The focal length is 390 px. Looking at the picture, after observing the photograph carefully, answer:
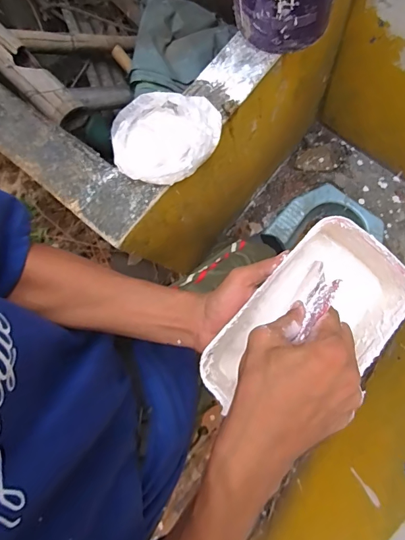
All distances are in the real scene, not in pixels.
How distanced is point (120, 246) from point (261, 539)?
3.356 ft

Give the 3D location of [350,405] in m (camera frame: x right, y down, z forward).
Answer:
(0.102, 0.088, 0.276)

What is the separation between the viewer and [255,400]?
27.0cm

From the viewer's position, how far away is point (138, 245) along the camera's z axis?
2.321 ft

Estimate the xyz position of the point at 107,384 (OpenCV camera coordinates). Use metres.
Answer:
(-0.089, 0.106, 0.442)

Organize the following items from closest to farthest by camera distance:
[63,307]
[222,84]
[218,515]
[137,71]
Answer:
[218,515] < [63,307] < [222,84] < [137,71]

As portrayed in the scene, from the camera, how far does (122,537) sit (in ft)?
1.356

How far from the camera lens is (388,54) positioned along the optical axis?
814mm

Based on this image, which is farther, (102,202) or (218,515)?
(102,202)

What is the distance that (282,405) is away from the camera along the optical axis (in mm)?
267

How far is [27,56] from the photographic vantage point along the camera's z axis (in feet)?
2.791

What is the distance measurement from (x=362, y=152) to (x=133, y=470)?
1.238 metres

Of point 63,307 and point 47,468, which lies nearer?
point 47,468

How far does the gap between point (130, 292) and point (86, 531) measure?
0.185m

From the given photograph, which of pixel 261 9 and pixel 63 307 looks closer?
pixel 63 307

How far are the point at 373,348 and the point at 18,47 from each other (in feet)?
2.990

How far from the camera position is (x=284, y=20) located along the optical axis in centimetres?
55.0

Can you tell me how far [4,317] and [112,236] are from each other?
0.332 metres

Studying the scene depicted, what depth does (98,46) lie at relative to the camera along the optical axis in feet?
3.565

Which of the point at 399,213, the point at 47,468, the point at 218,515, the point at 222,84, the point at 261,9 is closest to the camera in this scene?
the point at 218,515

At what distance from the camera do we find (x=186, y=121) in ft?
1.992

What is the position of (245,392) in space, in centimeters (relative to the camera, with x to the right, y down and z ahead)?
(3.2, 7.6, 27.7)

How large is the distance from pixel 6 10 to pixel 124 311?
114.1 cm
